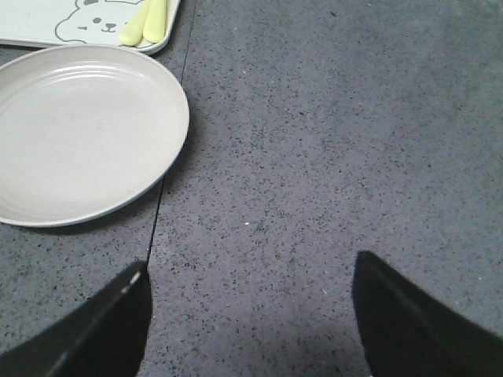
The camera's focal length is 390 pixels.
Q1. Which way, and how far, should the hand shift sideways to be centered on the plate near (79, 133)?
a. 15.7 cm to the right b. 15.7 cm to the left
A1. b. 15.7 cm to the left

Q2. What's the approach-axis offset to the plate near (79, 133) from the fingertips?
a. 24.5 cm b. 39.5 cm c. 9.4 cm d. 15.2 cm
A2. a. 24.5 cm

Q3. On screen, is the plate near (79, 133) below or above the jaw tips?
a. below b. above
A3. b. above

